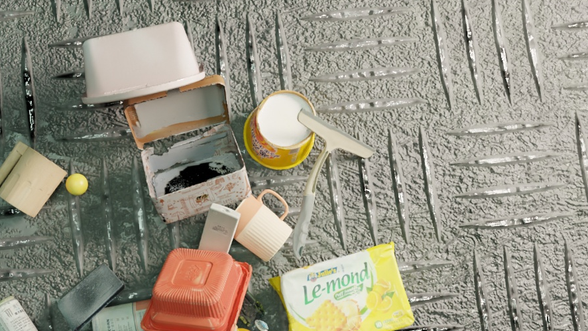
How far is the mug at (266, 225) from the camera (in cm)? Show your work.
Endpoints: (281, 196), (243, 246)
Real span ~ 11.5 cm
Span in pixels = sqrt((281 - 243)**2 + (246 - 196)**2) = 63 px
Focal length ~ 610 px
Distance from the camera = focal length * real span / span in pixels = 610 * 11.5 / 63 = 111.3 cm
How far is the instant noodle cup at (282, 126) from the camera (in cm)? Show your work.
Endpoints: (281, 89), (281, 170)
Real span ~ 14.8 cm
Span in pixels = 170 - 89 = 81 px
Distance from the camera = focal length * real span / span in pixels = 610 * 14.8 / 81 = 111.5 cm
